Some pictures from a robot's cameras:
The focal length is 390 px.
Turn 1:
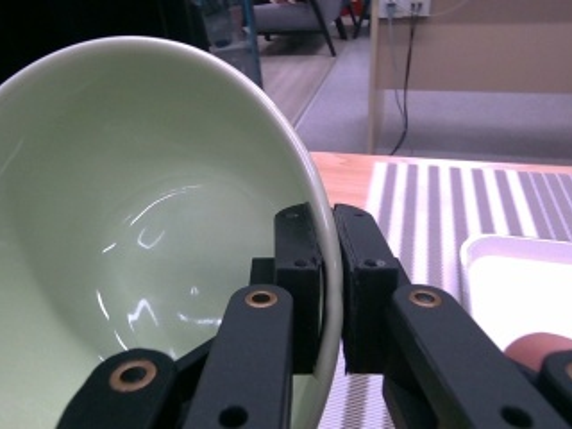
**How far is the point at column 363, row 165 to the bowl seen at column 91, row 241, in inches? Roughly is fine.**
14 inches

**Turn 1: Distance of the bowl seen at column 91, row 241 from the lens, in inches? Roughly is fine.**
6 inches

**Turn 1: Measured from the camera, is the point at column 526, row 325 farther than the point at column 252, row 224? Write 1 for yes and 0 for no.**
1

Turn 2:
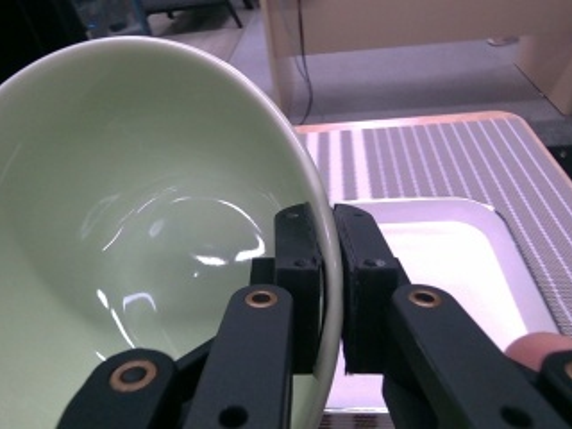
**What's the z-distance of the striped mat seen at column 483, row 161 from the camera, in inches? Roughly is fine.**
13 inches

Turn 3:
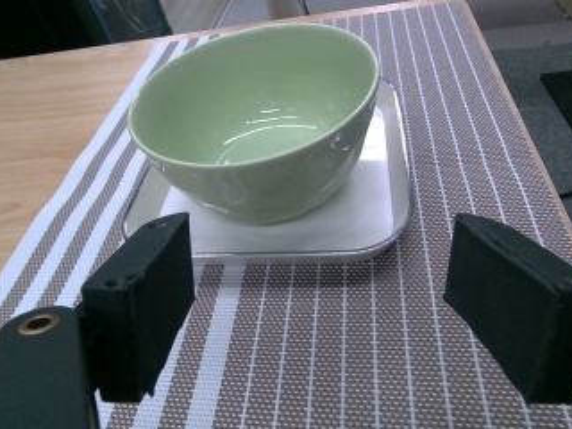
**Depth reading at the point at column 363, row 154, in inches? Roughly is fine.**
9 inches

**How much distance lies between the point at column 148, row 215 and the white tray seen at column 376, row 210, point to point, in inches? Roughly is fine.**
5 inches

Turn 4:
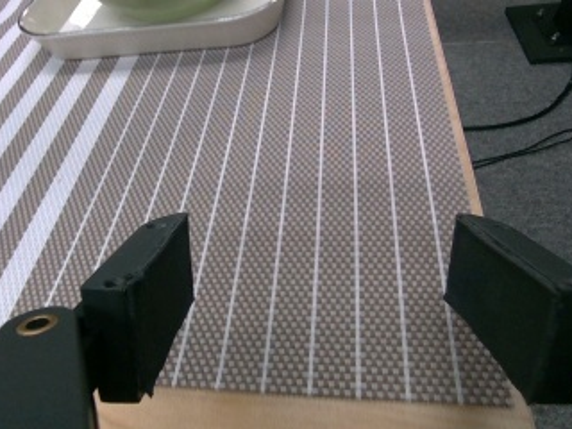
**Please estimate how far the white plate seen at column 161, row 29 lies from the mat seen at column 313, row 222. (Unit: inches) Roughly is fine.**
5 inches

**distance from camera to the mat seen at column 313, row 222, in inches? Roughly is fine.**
5 inches

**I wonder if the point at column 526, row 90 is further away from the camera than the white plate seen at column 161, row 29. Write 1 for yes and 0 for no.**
1

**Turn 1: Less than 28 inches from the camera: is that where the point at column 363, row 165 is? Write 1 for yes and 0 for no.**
1

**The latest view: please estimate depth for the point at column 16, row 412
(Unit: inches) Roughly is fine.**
2 inches

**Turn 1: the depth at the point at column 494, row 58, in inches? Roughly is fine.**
53 inches

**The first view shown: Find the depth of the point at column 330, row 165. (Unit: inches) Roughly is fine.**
18 inches

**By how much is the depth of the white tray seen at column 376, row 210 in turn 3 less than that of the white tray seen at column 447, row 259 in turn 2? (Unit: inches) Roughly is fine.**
2 inches

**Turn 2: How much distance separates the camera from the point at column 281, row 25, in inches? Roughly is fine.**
55 inches

